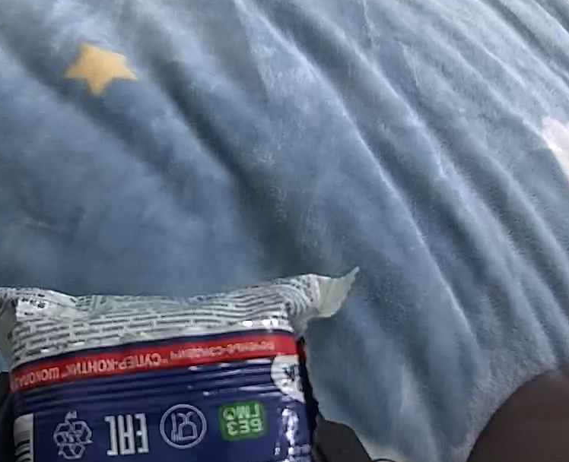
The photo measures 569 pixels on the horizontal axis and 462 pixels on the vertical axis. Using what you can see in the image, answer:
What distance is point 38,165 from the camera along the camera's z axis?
16.3 cm

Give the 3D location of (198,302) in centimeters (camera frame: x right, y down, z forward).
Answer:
(-1.7, 1.4, 9.2)

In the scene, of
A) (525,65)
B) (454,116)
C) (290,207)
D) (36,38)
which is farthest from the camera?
(525,65)

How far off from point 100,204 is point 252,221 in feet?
0.182

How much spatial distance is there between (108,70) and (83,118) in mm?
32

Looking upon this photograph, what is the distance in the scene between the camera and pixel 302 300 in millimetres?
100

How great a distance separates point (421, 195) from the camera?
197 mm

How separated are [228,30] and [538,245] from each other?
0.608ft

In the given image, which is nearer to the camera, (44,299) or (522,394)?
(44,299)

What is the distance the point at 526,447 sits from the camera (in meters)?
0.133

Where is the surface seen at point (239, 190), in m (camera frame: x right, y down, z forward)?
(-0.017, -0.015, 0.175)

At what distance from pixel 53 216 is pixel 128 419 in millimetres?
107

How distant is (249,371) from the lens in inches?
3.17

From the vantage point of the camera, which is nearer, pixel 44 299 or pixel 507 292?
pixel 44 299

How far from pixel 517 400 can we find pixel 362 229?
0.093m

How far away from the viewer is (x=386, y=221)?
183mm

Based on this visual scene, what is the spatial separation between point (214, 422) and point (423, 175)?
0.159m

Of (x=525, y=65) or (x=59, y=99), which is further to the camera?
(x=525, y=65)

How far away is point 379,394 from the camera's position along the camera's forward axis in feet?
0.491

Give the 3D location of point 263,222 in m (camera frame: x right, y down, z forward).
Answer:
(-0.008, -0.003, 0.171)

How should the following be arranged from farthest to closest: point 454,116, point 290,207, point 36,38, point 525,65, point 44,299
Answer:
point 525,65 → point 454,116 → point 36,38 → point 290,207 → point 44,299

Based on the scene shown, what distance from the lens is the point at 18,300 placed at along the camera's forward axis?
8.8 centimetres

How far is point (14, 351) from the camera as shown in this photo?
8.0cm
